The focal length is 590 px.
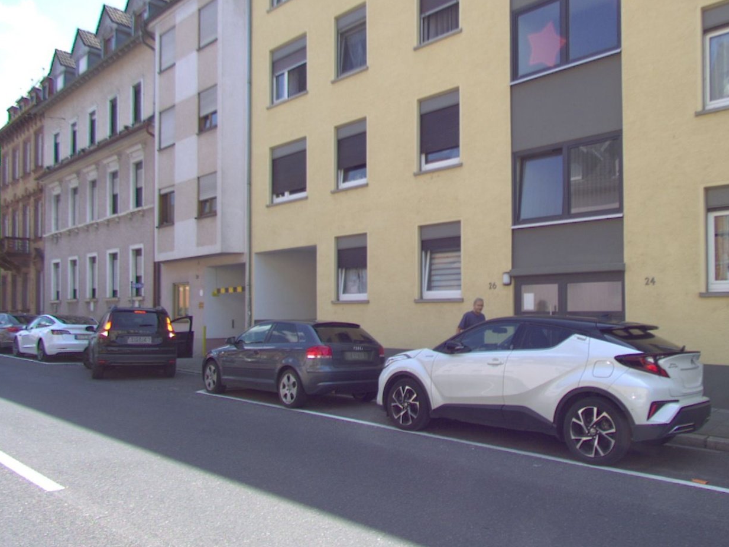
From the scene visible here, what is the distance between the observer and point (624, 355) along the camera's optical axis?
18.7 feet

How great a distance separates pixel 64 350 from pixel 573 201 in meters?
15.3

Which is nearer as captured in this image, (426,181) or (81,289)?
(426,181)

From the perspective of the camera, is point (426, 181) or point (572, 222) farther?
point (426, 181)

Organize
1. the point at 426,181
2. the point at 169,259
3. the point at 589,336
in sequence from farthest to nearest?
1. the point at 169,259
2. the point at 426,181
3. the point at 589,336

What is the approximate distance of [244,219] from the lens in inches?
722

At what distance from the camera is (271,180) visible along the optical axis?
57.7 feet

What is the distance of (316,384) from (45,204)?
28.7 m

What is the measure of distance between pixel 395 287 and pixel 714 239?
22.4ft

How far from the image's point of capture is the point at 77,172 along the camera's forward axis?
2934 cm

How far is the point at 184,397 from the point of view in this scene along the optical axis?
445 inches

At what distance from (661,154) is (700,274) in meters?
1.99

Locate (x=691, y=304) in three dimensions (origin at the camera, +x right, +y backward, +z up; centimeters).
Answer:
(508, -865, -45)

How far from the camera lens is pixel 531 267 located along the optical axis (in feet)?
35.8

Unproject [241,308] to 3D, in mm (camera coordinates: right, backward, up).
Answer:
(-4169, -20937, -1178)

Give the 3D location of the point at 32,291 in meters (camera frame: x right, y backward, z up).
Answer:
(-17.81, -34.26, -1.02)

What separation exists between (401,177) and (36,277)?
2734 cm

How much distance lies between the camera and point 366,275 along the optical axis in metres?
14.2

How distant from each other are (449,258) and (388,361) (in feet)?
17.2

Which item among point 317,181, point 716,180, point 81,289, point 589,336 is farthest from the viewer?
point 81,289

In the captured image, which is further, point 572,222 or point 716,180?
point 572,222

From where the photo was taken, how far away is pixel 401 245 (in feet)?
44.0

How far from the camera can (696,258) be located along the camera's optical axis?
8659mm
